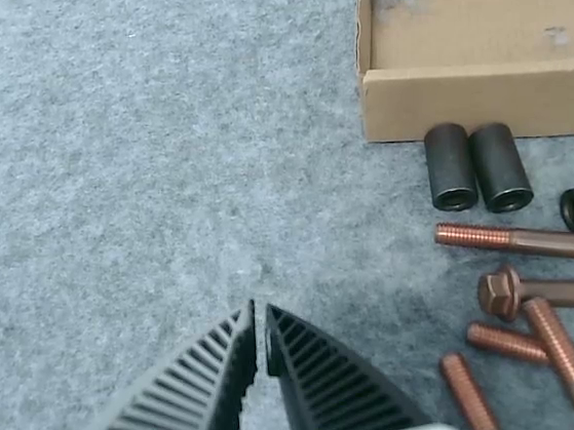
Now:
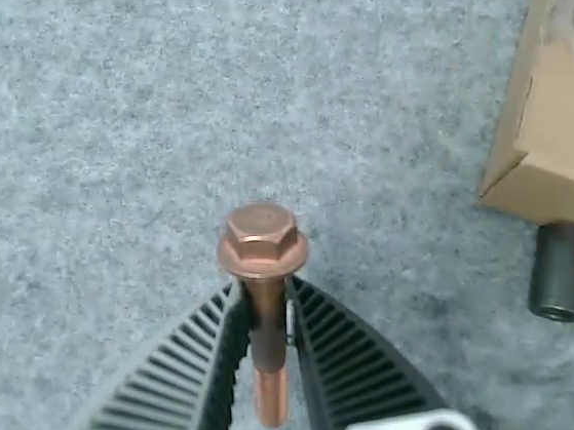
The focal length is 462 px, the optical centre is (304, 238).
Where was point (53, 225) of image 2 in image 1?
[17, 277]
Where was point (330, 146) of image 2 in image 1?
[234, 142]
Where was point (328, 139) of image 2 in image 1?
[231, 138]
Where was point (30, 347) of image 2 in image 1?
[14, 378]
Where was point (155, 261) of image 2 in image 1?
[107, 277]
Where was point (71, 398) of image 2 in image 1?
[54, 411]
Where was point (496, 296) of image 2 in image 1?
[403, 207]
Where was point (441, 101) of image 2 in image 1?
[317, 81]
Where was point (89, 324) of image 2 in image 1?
[60, 345]
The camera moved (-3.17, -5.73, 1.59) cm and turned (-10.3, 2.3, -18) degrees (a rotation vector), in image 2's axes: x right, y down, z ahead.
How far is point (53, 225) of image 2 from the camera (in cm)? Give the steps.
In image 1: (17, 277)
Lens distortion: small
With the camera's turn undone = (17, 277) rotated by (10.3, -2.3, 18) degrees = (0, 97)
Disparity in y = 97 − 225 = -128 px
Pixels from centre = 97 − 238 = -141 px
Depth = (focal length × move down − pixels from centre × move ahead) / disparity = (462 × (-5.73) − (-141) × 1.59) / (-128) = (-2647.26 − (-224.19)) / (-128) = -2423.07 / (-128) = 18.9 cm
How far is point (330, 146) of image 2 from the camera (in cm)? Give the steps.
In image 1: (234, 142)
Lens distortion: small
With the camera's turn undone = (234, 142) rotated by (10.3, -2.3, 18) degrees = (259, 30)
Disparity in y = 30 − 146 = -116 px
Pixels from centre = 30 − 238 = -208 px
Depth = (focal length × move down − pixels from centre × move ahead) / disparity = (462 × (-5.73) − (-208) × 1.59) / (-116) = (-2647.26 − (-330.72)) / (-116) = -2316.54 / (-116) = 20.0 cm
